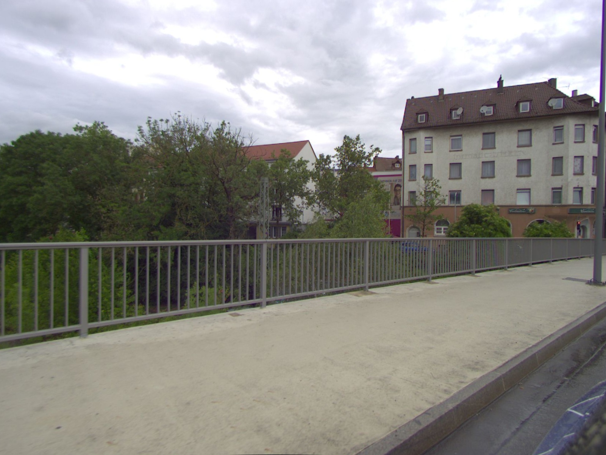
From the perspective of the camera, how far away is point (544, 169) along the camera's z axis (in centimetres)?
4195

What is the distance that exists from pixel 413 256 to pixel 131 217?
92.7ft

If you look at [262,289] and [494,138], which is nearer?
[262,289]

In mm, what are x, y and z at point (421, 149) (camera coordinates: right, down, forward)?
(14160, -9002, 46063)

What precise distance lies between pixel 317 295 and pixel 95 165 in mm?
32814

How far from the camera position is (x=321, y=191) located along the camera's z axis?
1470 inches

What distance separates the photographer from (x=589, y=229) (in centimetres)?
4130

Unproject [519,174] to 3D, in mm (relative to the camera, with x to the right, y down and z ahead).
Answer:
(23584, -5611, 42778)

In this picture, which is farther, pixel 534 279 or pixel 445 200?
pixel 445 200

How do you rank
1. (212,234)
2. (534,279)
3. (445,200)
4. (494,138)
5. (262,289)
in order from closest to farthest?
(534,279) < (262,289) < (445,200) < (212,234) < (494,138)

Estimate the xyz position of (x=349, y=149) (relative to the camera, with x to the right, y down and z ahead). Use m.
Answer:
(4.59, -7.45, 37.70)

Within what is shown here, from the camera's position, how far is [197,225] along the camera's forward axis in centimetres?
3602

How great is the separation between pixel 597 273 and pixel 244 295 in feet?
80.0

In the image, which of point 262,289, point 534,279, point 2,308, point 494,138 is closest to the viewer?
point 534,279

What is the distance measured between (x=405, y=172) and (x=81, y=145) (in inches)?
1489

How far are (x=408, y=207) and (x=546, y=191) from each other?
46.4ft

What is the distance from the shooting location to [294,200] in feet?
148

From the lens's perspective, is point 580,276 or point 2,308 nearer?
point 580,276

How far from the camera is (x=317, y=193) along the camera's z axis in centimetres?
3676

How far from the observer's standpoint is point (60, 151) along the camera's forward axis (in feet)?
159

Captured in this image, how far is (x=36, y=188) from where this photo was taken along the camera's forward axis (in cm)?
4165

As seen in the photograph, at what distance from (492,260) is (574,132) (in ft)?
124

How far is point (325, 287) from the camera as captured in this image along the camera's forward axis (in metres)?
17.3
